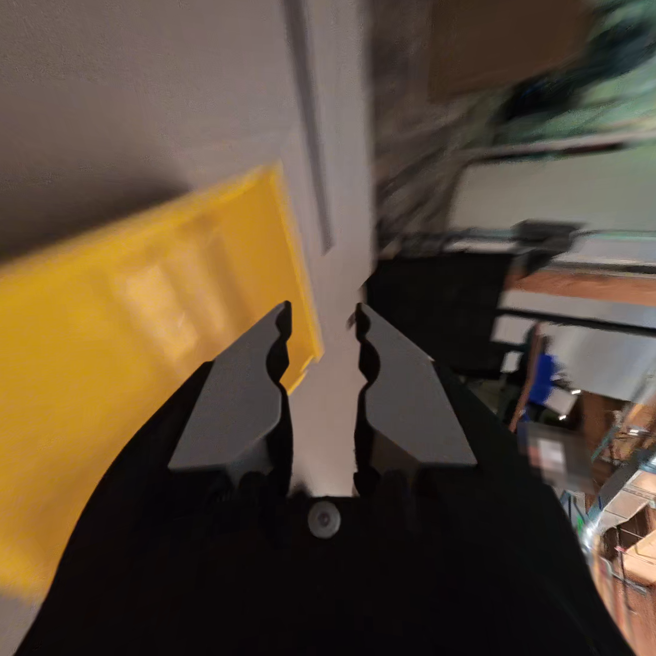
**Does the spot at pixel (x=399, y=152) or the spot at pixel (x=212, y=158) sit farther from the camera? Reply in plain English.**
The spot at pixel (x=399, y=152) lies farther out.

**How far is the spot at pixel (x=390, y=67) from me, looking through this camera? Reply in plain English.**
That's 176.3 centimetres.

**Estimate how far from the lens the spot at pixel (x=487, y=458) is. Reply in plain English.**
Somewhere near 6.4 centimetres.

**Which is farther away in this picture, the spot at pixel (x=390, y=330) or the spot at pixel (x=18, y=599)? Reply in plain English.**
The spot at pixel (x=18, y=599) is farther.

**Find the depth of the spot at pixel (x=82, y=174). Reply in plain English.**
20.5 centimetres.

